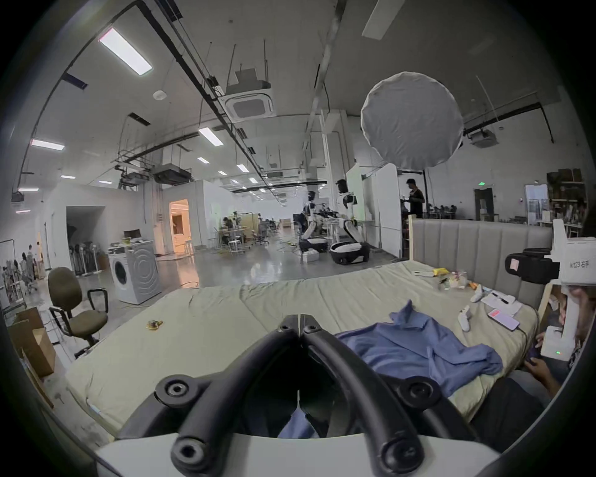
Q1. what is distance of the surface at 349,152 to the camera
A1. 614.1 cm

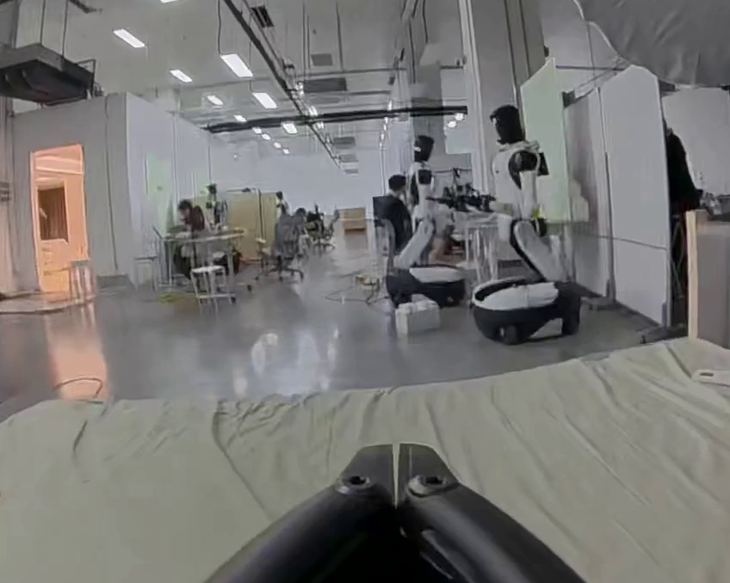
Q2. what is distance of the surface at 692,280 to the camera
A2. 125.9 cm

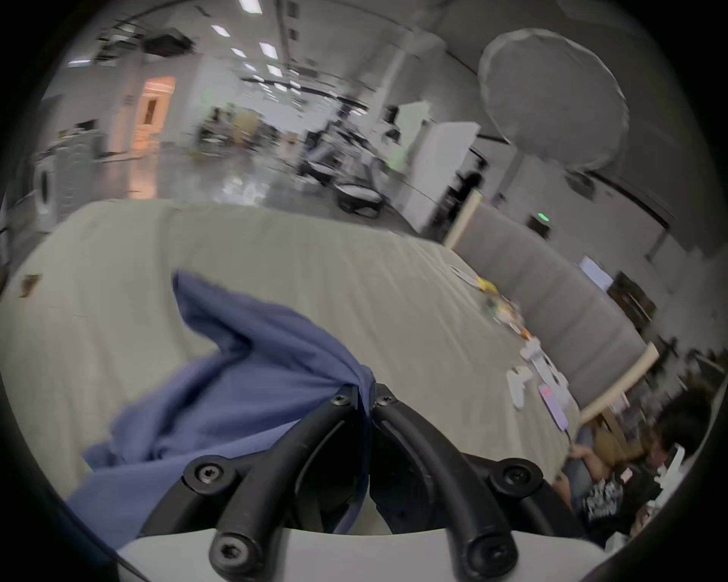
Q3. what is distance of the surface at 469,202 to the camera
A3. 107.0 cm

